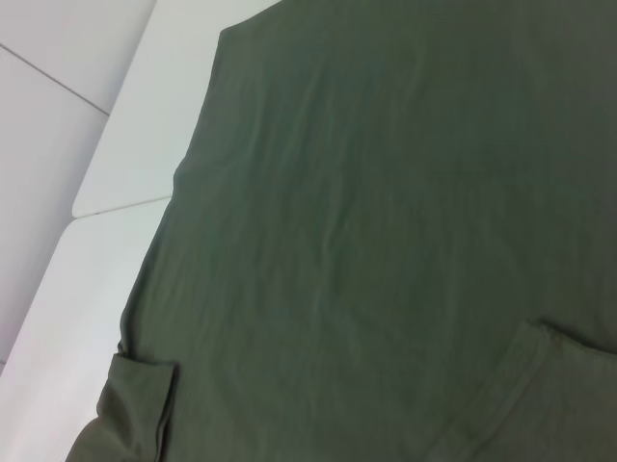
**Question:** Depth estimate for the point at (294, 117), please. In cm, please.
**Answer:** About 54.5 centimetres.

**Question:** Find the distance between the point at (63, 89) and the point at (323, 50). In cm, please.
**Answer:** About 45.9 centimetres.

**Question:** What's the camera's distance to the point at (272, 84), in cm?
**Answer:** About 59.7 centimetres.

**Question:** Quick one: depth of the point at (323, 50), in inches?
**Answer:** About 22.1 inches.

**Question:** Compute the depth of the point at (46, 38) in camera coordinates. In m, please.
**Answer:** About 0.816 metres.

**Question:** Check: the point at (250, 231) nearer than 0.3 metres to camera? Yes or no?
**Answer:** No.

